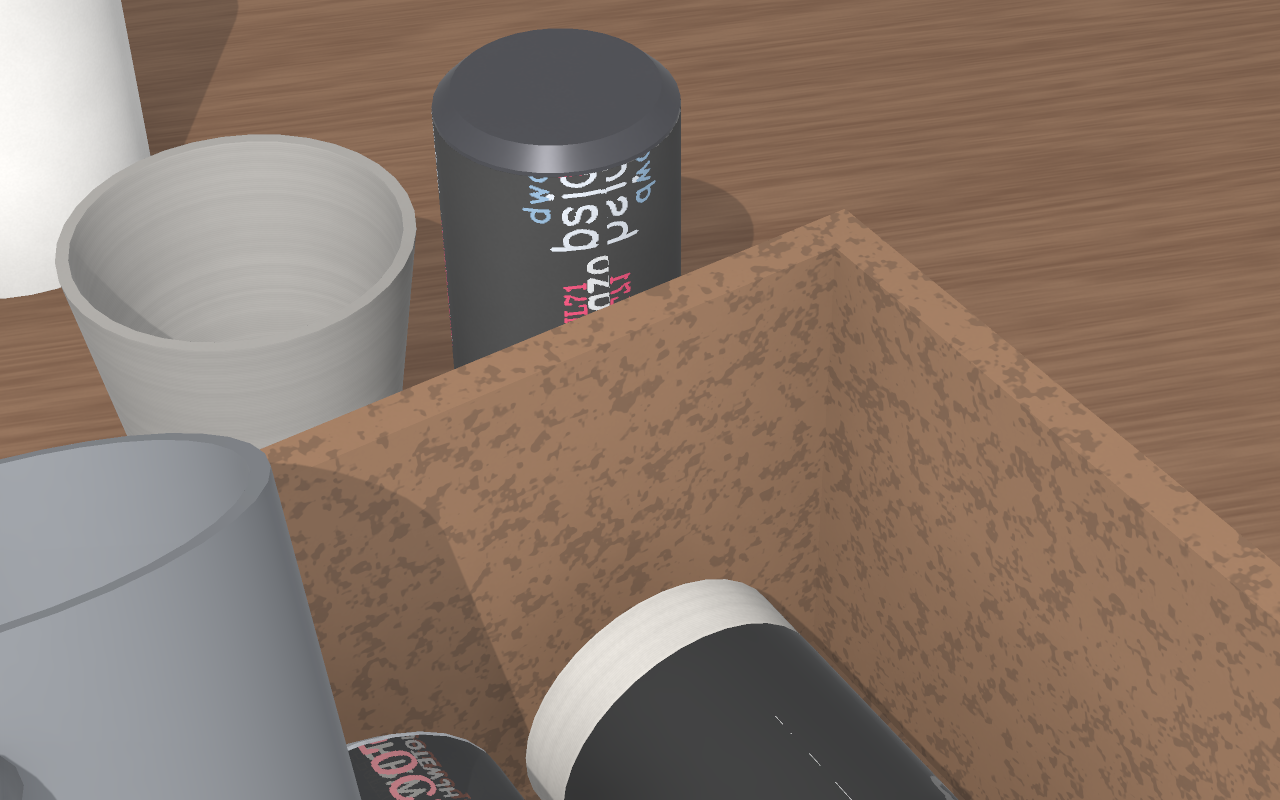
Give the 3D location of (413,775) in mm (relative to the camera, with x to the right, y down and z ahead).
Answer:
(-41, 69, 408)

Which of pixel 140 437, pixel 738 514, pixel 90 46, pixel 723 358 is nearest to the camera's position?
pixel 140 437

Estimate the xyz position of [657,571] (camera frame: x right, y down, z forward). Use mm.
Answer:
(4, 37, 480)

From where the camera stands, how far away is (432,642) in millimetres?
452

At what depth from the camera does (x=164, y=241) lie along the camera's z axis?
551 millimetres

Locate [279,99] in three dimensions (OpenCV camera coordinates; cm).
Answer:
(-11.5, -9.6, 71.1)

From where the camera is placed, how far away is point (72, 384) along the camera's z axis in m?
0.607

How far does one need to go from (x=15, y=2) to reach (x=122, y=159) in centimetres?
6.7

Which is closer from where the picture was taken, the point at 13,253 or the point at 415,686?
the point at 415,686

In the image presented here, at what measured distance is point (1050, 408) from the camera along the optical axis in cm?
41.4

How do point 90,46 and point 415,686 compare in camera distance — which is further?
point 90,46

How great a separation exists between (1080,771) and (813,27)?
355 mm

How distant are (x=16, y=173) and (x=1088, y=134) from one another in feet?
1.050

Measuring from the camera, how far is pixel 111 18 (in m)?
0.616

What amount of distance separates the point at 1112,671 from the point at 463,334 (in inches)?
6.45

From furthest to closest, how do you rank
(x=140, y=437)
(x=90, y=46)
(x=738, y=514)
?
(x=90, y=46), (x=738, y=514), (x=140, y=437)

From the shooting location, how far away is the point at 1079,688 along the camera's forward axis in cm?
43.5

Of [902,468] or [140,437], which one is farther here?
[902,468]

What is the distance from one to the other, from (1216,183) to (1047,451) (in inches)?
11.22

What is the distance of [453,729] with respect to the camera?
0.472 m

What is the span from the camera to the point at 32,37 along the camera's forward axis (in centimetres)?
59.0

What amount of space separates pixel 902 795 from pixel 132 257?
9.46 inches

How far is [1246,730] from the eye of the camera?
1.288 feet
